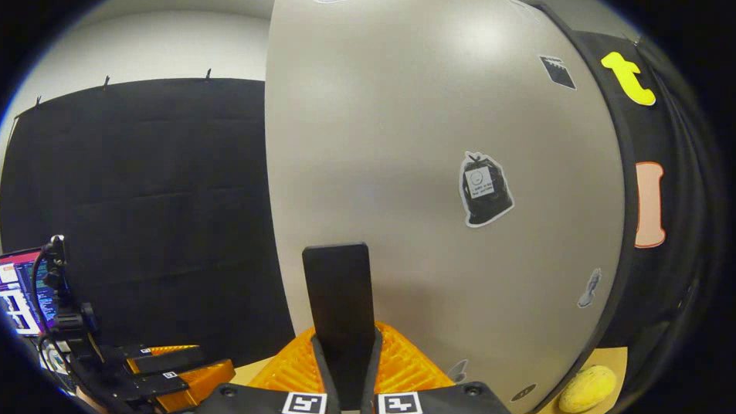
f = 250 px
Operator: Answer this for the image: the spot at pixel (241, 167) closer to the camera than the spot at pixel (442, 378)? Yes or no?
Robot: No.
Operator: Which has more distance from the camera: the spot at pixel (453, 317) or the spot at pixel (238, 244)?
Robot: spot at pixel (238, 244)
Operator: depth from camera for the spot at pixel (408, 324)
Report lengths in cm.
Robot: 14.8
Operator: Distance of the spot at pixel (170, 216) from the lens? Report lengths in cm.
Robot: 86.6
Operator: camera to the spot at pixel (262, 302) distance pls
Report lengths in cm.
Robot: 105.7
Operator: distance the spot at pixel (442, 378) and the spot at pixel (241, 167)
Report lengths in cm.
Robot: 126.2
